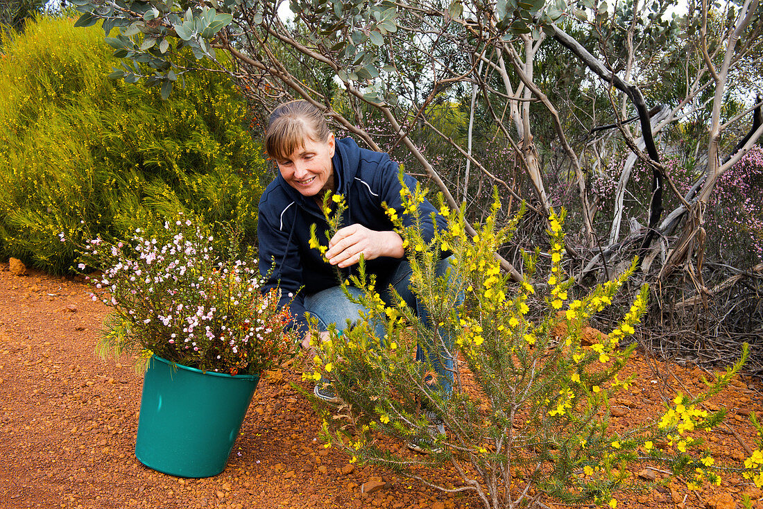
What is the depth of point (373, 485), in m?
1.80
